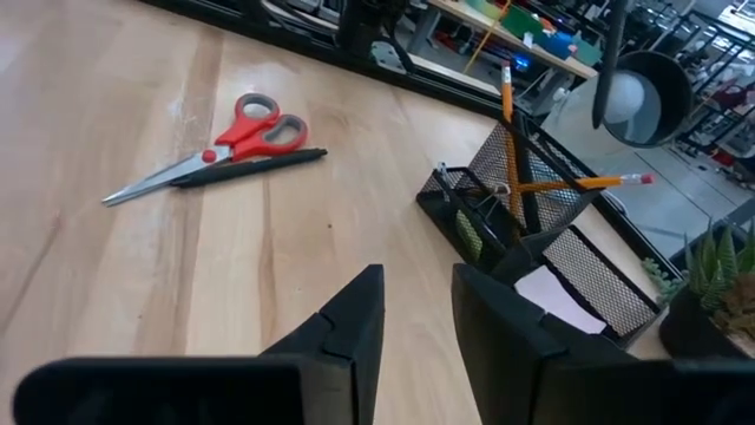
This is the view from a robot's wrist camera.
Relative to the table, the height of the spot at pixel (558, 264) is 1.6 centimetres.
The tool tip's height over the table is 12.7 centimetres.
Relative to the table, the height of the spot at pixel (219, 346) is 0.0 centimetres.
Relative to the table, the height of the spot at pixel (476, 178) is 3.8 centimetres.
